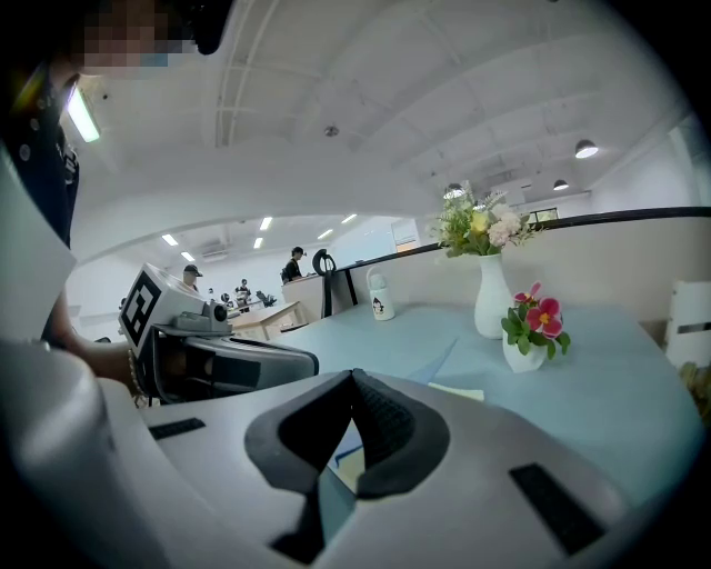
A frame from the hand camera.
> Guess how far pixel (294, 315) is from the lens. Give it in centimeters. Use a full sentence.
From the lens, pixel (294, 315) is about 191.6 centimeters away.
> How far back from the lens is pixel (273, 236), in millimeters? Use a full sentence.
The distance between the lens and pixel (273, 236) is 4892 millimeters.
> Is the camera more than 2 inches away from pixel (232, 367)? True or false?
true
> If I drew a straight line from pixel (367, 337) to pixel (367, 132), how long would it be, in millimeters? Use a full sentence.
The Euclidean distance from pixel (367, 337) to pixel (367, 132) measures 3768 millimeters.
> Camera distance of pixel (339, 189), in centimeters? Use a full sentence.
Pixel (339, 189) sits 289.1 centimeters from the camera.
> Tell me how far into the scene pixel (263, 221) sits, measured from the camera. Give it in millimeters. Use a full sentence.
From the viewpoint of this photo, pixel (263, 221) is 4171 millimeters away.
